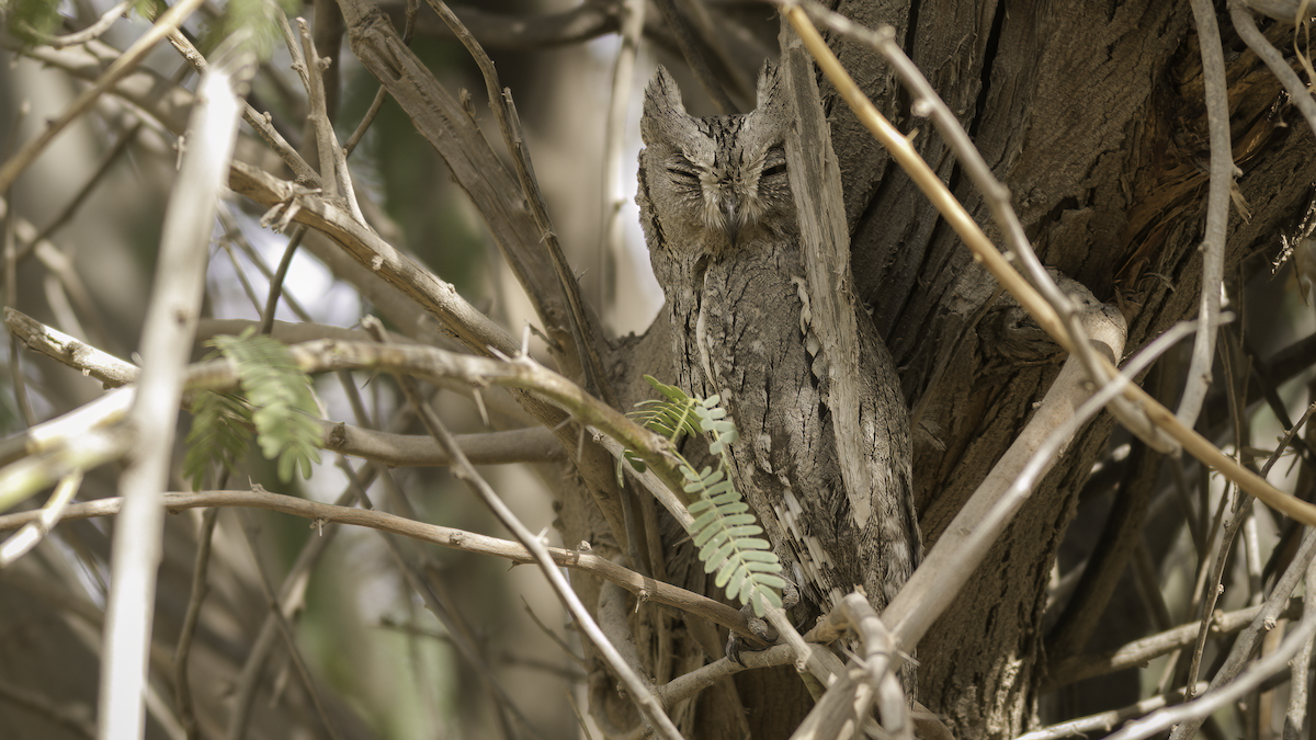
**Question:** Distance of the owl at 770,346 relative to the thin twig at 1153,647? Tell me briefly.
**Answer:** About 24.1 cm.

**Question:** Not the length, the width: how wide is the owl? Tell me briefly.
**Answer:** Something like 7.2 cm.

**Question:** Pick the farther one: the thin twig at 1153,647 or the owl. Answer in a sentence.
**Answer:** I think the thin twig.

